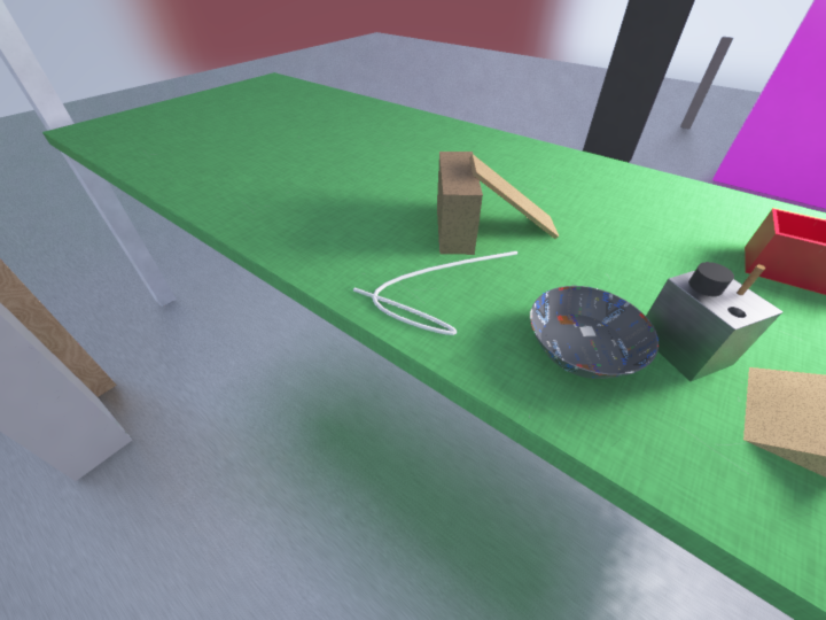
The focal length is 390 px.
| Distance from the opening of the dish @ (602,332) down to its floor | 2.9 centimetres |
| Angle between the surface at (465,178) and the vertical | 90 degrees |
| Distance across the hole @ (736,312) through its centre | 1.5 centimetres |
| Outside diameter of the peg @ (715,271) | 3.0 centimetres |
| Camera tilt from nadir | 46 degrees |
